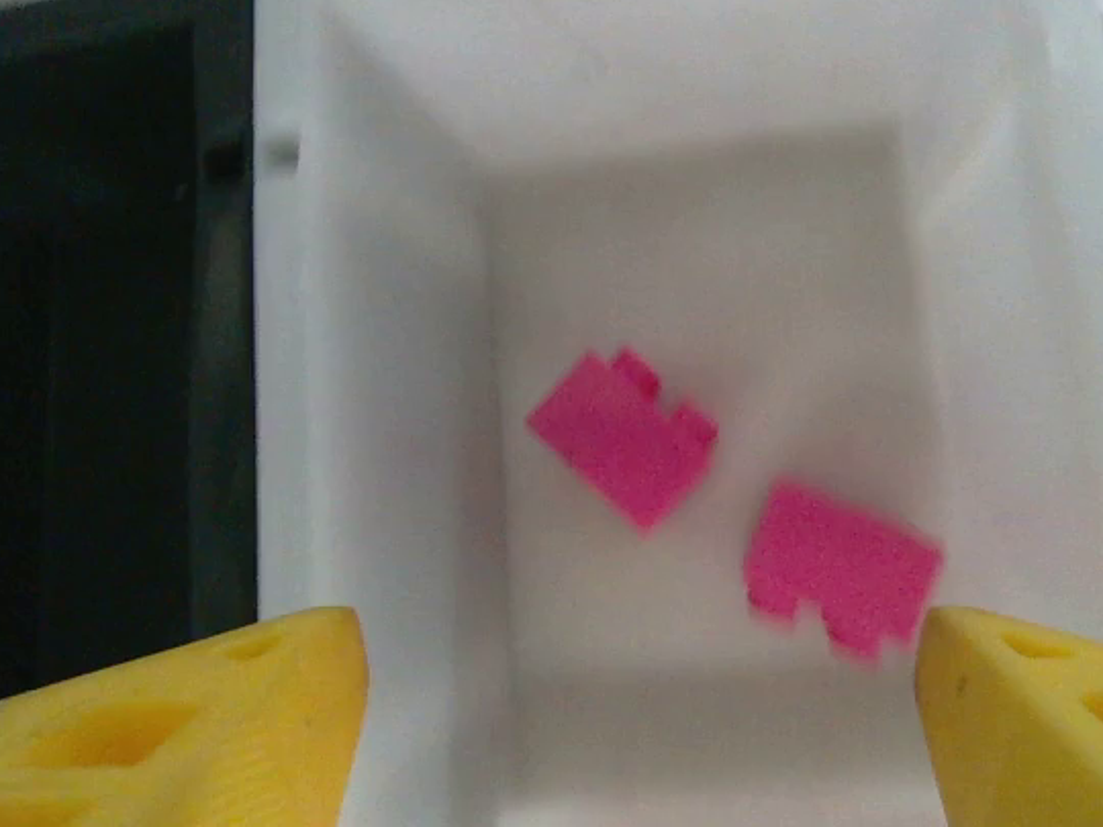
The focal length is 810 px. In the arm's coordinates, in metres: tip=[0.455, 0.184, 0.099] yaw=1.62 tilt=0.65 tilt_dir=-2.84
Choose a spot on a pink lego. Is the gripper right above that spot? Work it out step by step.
Pink lego: pixel (640, 454)
Spot straight below the gripper: (712, 573)
Error right in the image ≈ -0.010 m
Error up in the image ≈ 0.025 m
Image right, in the arm's axes = (cos(yaw), sin(yaw)) = (cos(1.62), sin(1.62)) = (-0.049, 0.999)
Image up, in the arm's axes = (-sin(yaw), cos(yaw)) = (-0.999, -0.049)
Move = error right * image right + error up * image up = -0.010 * (-0.049, 0.999) + 0.025 * (-0.999, -0.049) = (-0.024, -0.011) m
New position = tip + move = (0.455, 0.184) + (-0.024, -0.011) = (0.431, 0.173) m
Distance to move = sqrt((-0.024)^2 + (-0.011)^2) = 0.026 m
Lined up (within 0.02 m)? 0.026 >= 0.02, so no
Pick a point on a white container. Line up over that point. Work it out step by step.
White container: pixel (756, 121)
Spot straight below the gripper: (712, 573)
Error right in the image ≈ 0.013 m
Error up in the image ≈ 0.096 m
Image right, in the arm's axes = (cos(yaw), sin(yaw)) = (cos(1.62), sin(1.62)) = (-0.049, 0.999)
Image up, in the arm's axes = (-sin(yaw), cos(yaw)) = (-0.999, -0.049)
Move = error right * image right + error up * image up = 0.013 * (-0.049, 0.999) + 0.096 * (-0.999, -0.049) = (-0.097, 0.008) m
New position = tip + move = (0.455, 0.184) + (-0.097, 0.008) = (0.358, 0.192) m
Distance to move = sqrt((-0.097)^2 + 0.008^2) = 0.097 m
Lined up to begin with (within 0.02 m)? 0.097 >= 0.02, so no
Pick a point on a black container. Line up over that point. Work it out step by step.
Black container: pixel (117, 90)
Spot straight below the gripper: (712, 573)
Error right in the image ≈ -0.098 m
Error up in the image ≈ 0.088 m
Image right, in the arm's axes = (cos(yaw), sin(yaw)) = (cos(1.62), sin(1.62)) = (-0.049, 0.999)
Image up, in the arm's axes = (-sin(yaw), cos(yaw)) = (-0.999, -0.049)
Move = error right * image right + error up * image up = -0.098 * (-0.049, 0.999) + 0.088 * (-0.999, -0.049) = (-0.083, -0.102) m
New position = tip + move = (0.455, 0.184) + (-0.083, -0.102) = (0.372, 0.082) m
Distance to move = sqrt((-0.083)^2 + (-0.102)^2) = 0.132 m
Lined up to begin with (within 0.02 m)? 0.132 >= 0.02, so no
